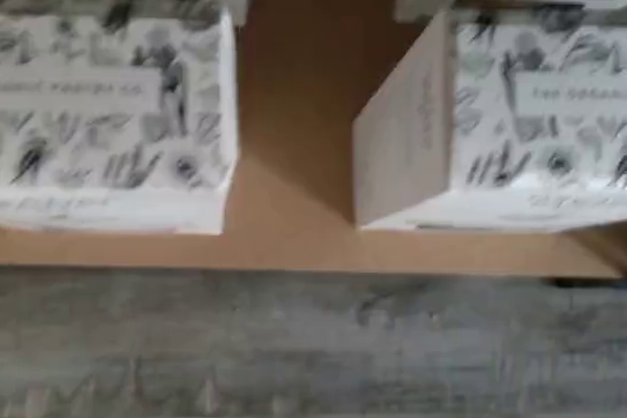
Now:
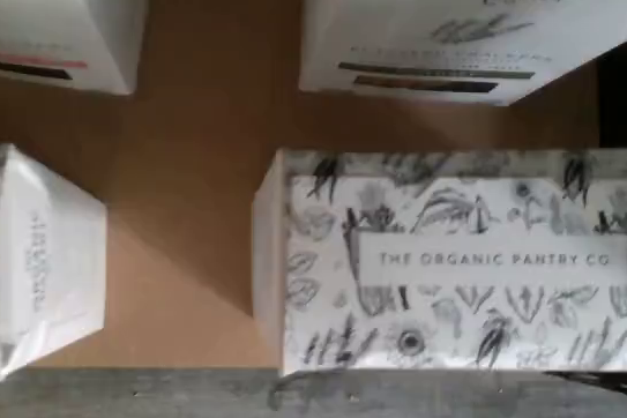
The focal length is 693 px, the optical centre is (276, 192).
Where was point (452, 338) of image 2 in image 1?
[593, 161]
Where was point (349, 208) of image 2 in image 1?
[506, 51]
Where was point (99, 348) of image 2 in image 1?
[218, 251]
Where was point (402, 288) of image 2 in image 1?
[552, 117]
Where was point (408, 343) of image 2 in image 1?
[556, 165]
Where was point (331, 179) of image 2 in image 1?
[491, 27]
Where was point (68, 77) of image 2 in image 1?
[196, 3]
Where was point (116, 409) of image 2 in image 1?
[219, 322]
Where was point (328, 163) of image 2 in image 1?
[485, 17]
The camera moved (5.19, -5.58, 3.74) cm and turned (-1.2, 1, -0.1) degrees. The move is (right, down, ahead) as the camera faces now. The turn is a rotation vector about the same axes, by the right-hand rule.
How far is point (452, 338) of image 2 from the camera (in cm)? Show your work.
In image 1: (593, 161)
Lens distortion: small
With the camera's turn undone = (593, 161) rotated by (1.2, -1, 0.1) degrees = (579, 147)
Parallax in y = 147 - 338 = -191 px
Pixels from centre = 147 - 192 = -45 px
Depth = (focal length * move down - pixels from centre * move ahead) / parallax = (693 * (-5.58) - (-45) * 3.74) / (-191) = (-3866.94 - (-168.3)) / (-191) = -3698.64 / (-191) = 19.4 cm
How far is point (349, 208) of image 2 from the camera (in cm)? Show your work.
In image 1: (506, 51)
Lens distortion: small
With the camera's turn undone = (506, 51) rotated by (1.2, -1, 0.1) degrees = (494, 37)
Parallax in y = 37 - 208 = -171 px
Pixels from centre = 37 - 192 = -155 px
Depth = (focal length * move down - pixels from centre * move ahead) / parallax = (693 * (-5.58) - (-155) * 3.74) / (-171) = (-3866.94 - (-579.7)) / (-171) = -3287.24 / (-171) = 19.2 cm
